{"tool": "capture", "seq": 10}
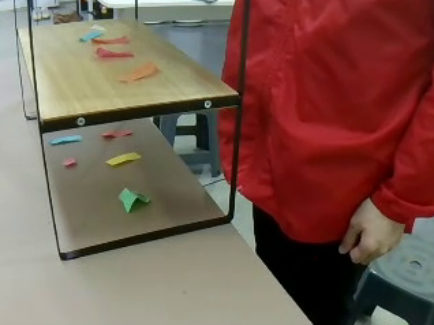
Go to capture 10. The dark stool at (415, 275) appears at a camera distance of 1.14 metres.
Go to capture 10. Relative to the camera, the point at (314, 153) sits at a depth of 0.61 metres.
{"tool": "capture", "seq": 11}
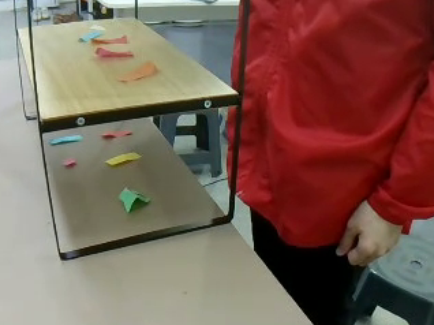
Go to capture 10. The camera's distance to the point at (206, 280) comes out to 0.49 metres.
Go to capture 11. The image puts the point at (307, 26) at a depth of 0.57 metres.
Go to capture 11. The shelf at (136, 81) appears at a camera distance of 0.53 metres.
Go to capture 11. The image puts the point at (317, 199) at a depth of 0.63 metres.
